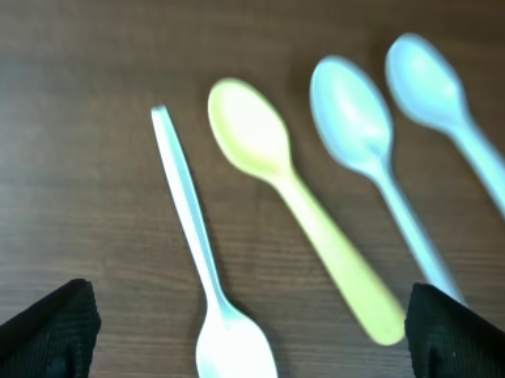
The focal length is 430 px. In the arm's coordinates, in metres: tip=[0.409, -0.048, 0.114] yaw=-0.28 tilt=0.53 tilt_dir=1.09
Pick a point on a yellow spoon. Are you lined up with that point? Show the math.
Yellow spoon: pixel (247, 126)
Spot straight below the gripper: (223, 234)
Offset right in the picture ≈ 0.012 m
Offset up in the picture ≈ 0.056 m
Picture right, in the arm's axes = (cos(yaw), sin(yaw)) = (cos(-0.28), sin(-0.28)) = (0.961, -0.276)
Picture up, in the arm's axes = (-sin(yaw), cos(yaw)) = (0.276, 0.961)
Move = offset right × picture right + offset up × picture up = 0.012 × (0.961, -0.276) + 0.056 × (0.276, 0.961) = (0.027, 0.051) m
Target = tip + move = (0.409, -0.048) + (0.027, 0.051) = (0.436, 0.003) m
Distance to move = √(0.027² + 0.051²) = 0.058 m
Lined up (within 0.02 m)? 0.058 ≥ 0.02, so no
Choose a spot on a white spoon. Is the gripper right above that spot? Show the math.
White spoon: pixel (425, 84)
Spot straight below the gripper: (223, 234)
Offset right in the picture ≈ 0.107 m
Offset up in the picture ≈ 0.081 m
Picture right, in the arm's axes = (cos(yaw), sin(yaw)) = (cos(-0.28), sin(-0.28)) = (0.961, -0.276)
Picture up, in the arm's axes = (-sin(yaw), cos(yaw)) = (0.276, 0.961)
Move = offset right × picture right + offset up × picture up = 0.107 × (0.961, -0.276) + 0.081 × (0.276, 0.961) = (0.125, 0.048) m
Target = tip + move = (0.409, -0.048) + (0.125, 0.048) = (0.534, 0.000) m
Distance to move = √(0.125² + 0.048²) = 0.134 m
Lined up (within 0.02 m)? 0.134 ≥ 0.02, so no
